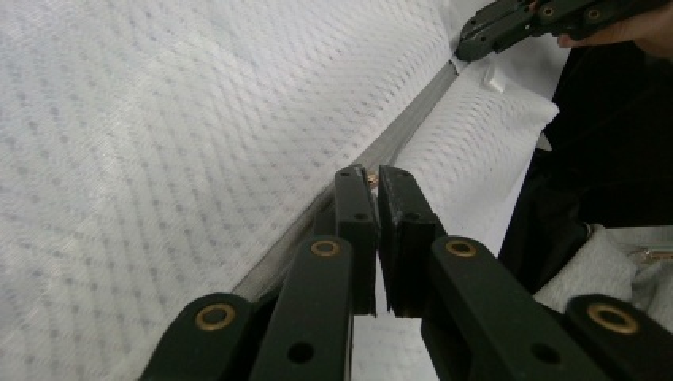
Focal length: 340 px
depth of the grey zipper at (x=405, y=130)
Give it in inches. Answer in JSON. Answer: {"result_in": 6.8}
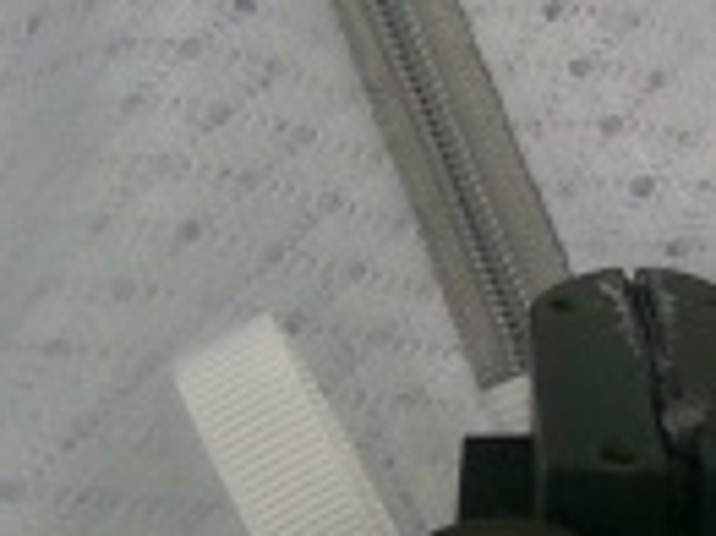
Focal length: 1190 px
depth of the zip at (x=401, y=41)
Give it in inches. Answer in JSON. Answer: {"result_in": 5.3}
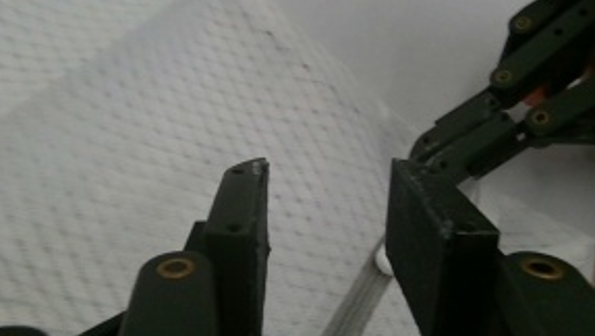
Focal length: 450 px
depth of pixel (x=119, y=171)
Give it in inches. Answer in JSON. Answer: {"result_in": 5.6}
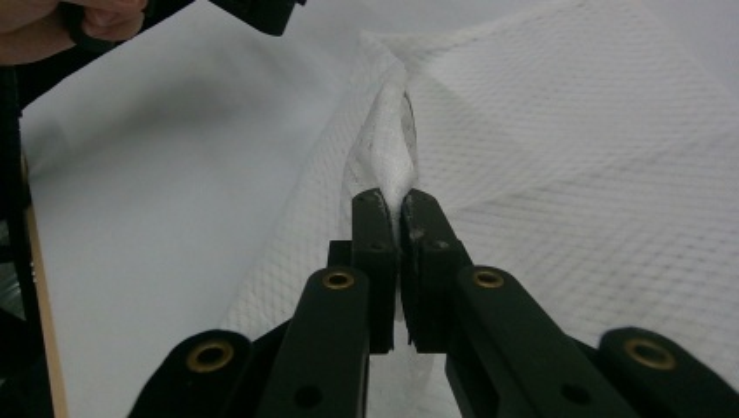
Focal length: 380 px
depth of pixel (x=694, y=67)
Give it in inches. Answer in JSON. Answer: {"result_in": 8.3}
